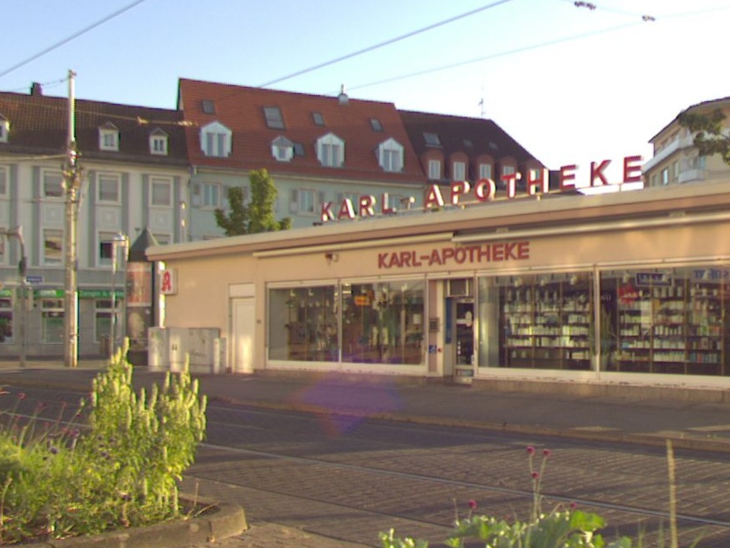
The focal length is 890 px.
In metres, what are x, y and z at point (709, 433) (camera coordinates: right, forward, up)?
(4.90, 12.08, -2.20)

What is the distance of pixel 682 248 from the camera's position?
16.3 meters

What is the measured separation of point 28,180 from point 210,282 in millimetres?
29620

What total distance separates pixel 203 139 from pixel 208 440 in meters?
47.2

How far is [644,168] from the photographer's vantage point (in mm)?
17152

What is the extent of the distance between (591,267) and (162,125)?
151 ft

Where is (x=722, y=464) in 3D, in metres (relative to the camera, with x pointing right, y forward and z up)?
(3.91, 9.30, -2.02)

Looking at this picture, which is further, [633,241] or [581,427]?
[633,241]

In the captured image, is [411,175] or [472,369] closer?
[472,369]

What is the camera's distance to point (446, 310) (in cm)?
2154

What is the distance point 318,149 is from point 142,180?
1124cm

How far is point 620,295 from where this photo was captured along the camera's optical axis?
4585 cm

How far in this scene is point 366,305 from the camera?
80.4 ft

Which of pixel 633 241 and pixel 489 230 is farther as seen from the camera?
pixel 489 230

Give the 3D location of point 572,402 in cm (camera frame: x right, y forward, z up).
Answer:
(406, 1694, -242)

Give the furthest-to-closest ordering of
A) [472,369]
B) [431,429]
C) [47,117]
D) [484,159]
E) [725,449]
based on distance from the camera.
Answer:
[484,159], [47,117], [472,369], [431,429], [725,449]

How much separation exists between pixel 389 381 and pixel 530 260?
5221mm

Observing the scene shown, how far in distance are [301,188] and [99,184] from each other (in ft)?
39.1

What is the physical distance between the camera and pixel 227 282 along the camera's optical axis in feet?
91.5

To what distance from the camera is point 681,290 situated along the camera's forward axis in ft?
139

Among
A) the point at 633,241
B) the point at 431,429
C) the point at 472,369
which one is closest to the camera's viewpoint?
the point at 431,429

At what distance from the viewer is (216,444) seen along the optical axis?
12070 millimetres

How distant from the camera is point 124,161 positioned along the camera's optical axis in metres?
55.4
